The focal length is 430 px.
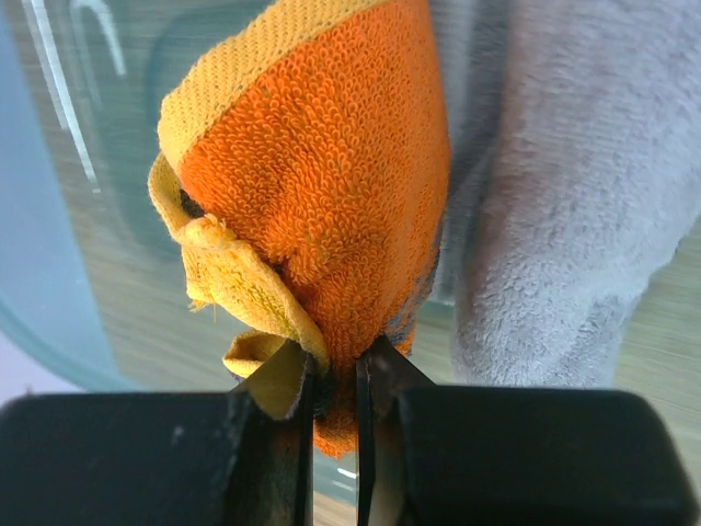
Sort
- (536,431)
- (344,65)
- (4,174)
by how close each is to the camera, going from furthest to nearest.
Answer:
1. (4,174)
2. (344,65)
3. (536,431)

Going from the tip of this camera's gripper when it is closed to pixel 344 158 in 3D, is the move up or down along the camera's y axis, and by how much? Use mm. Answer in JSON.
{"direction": "up", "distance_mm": 43}

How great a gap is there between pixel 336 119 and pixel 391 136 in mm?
15

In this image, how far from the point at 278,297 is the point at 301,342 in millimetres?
12

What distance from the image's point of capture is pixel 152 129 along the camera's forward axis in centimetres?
23.1

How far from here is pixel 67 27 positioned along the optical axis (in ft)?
0.739

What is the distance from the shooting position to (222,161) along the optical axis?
3.83 inches

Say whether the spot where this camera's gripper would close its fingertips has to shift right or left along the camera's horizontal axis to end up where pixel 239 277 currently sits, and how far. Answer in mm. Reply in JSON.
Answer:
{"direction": "left", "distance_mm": 25}

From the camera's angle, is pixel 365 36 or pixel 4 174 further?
pixel 4 174

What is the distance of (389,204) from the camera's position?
0.107 metres

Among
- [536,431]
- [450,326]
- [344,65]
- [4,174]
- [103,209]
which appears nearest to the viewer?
[536,431]

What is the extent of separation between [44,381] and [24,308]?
0.077 m

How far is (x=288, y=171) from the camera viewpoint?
0.331 feet

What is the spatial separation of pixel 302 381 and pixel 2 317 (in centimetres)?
36.4

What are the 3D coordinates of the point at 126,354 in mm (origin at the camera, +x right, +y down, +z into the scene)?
(-191, 76, 362)

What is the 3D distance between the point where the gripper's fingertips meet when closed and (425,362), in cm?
9.0

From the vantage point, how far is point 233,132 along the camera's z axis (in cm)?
9.5

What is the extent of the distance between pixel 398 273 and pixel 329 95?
1.89 inches

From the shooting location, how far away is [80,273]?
0.336 m

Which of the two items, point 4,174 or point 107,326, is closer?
point 4,174

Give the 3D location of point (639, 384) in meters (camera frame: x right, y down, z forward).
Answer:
(0.120, 0.050, 0.178)

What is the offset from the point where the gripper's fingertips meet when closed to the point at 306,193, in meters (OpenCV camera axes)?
(-0.007, -0.035, -0.049)

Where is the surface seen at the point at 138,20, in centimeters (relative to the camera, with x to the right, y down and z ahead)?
(-10.2, -11.7, 20.3)

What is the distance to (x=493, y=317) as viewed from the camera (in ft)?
0.528

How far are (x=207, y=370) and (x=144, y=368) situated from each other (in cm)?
8.0

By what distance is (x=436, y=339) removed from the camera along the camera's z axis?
0.700 feet
